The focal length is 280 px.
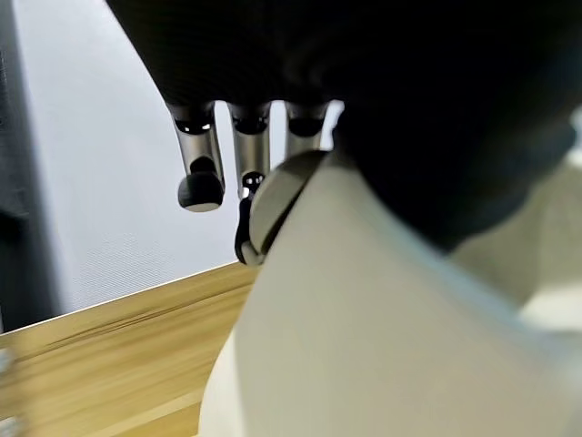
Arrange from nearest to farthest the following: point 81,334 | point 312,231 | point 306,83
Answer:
point 306,83 < point 312,231 < point 81,334

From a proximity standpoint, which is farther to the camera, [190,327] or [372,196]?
[190,327]

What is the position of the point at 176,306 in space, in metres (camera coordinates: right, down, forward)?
(-0.055, 0.032, 0.130)

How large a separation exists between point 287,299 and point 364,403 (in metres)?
0.031

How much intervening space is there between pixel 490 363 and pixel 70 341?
15.4 cm

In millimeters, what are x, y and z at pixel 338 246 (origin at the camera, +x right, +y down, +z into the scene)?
(10, 3, 68)

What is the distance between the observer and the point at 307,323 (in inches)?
2.87

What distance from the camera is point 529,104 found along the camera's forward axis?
44mm

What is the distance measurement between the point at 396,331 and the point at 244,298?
0.084 metres

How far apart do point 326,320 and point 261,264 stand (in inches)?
1.35

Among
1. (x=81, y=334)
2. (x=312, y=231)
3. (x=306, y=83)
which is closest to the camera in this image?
(x=306, y=83)

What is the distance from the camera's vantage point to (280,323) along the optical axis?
0.080 m

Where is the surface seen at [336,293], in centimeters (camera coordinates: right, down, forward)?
(0.9, 1.4, 6.8)

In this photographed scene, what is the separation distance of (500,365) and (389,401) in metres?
0.029

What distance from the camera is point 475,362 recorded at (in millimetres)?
68

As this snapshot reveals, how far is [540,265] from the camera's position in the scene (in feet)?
0.589

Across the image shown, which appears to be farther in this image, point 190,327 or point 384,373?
point 190,327

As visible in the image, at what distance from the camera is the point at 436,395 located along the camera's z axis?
65 mm

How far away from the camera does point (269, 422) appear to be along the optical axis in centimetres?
9.7

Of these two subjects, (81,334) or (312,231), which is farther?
(81,334)

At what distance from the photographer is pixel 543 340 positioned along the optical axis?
8.5 centimetres

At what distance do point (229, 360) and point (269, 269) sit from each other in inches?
2.10

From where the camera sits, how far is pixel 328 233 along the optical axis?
0.068 m
